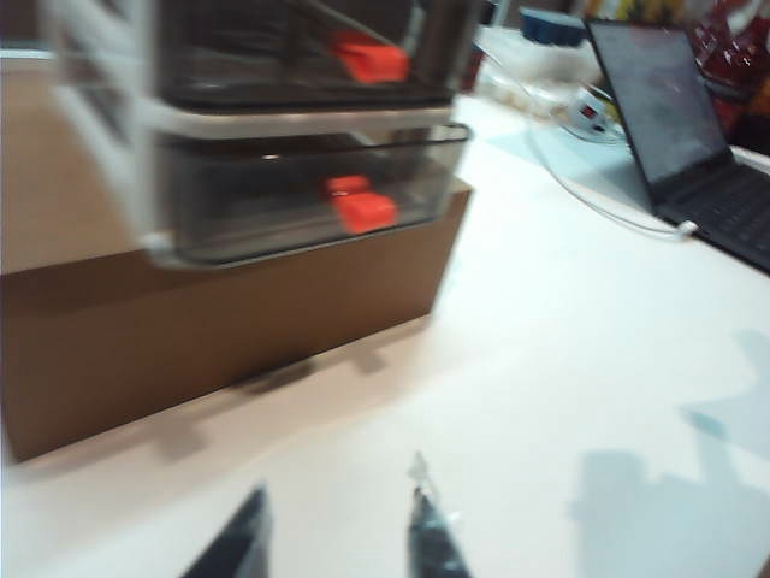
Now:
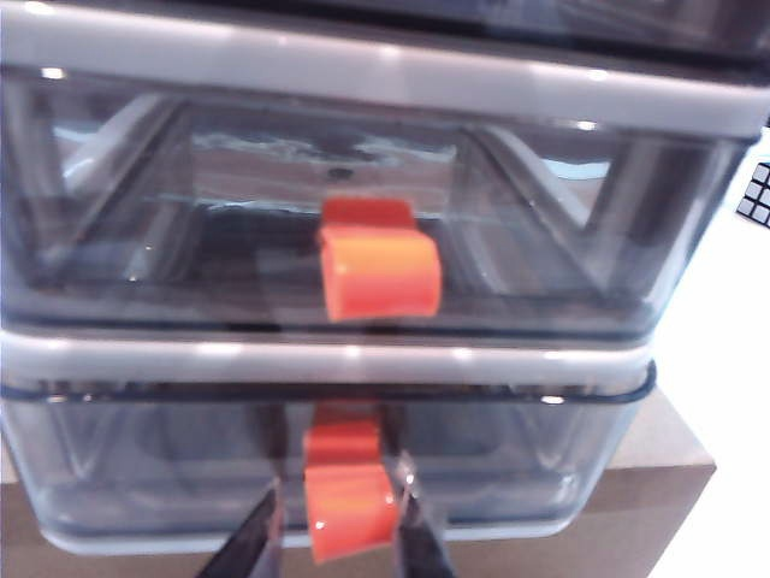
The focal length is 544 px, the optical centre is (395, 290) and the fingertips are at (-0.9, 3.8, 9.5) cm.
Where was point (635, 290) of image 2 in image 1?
[442, 80]
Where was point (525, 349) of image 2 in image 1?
[415, 109]
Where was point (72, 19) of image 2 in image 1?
out of view
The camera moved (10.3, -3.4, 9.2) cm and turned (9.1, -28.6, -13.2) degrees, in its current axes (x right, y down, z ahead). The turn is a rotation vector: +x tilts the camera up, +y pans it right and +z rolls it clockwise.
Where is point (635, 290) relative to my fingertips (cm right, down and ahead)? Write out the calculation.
Match in image 1: (442, 80)
Lens distortion: small
Corrected for the turn = (442, 80) rotated by (-9.1, 28.6, 13.2) degrees = (792, 195)
Parallax in x = 792 - 635 = 157 px
Pixels from centre = 792 - 395 = 397 px
Depth = (focal length * move right - pixels from centre * move ahead) / parallax = (544 * 10.3 - 397 * 9.2) / 157 = (5603.2 - 3652.4) / 157 = 1950.8 / 157 = 12.4 cm
Right of the camera = (x - centre x) * depth / focal length = (635 - 395) * 12.4 / 544 = 5.5 cm
Down from the camera = (y - centre y) * depth / focal length = (290 - 290) * 12.4 / 544 = 0.0 cm
Offset = (right, down, depth) - fingertips = (5.5, 0.0, 12.4) - (-0.9, 3.8, 9.5) = (6.4, -3.8, 2.9) cm
Would the fingertips close on that exact spot? no
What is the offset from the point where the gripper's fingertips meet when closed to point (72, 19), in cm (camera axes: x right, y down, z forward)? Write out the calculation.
Match in image 1: out of view, so can't triangulate
Depth by eye ≈ 7.7 cm
Right of the camera = (x - centre x) * depth / focal length = (72 - 395) * 7.7 / 544 = -4.6 cm
Down from the camera = (y - centre y) * depth / focal length = (19 - 290) * 7.7 / 544 = -3.8 cm
Offset = (right, down, depth) - fingertips = (-4.6, -3.8, 7.7) - (-0.9, 3.8, 9.5) = (-3.7, -7.6, -1.8) cm
Would the fingertips close on that exact spot? no
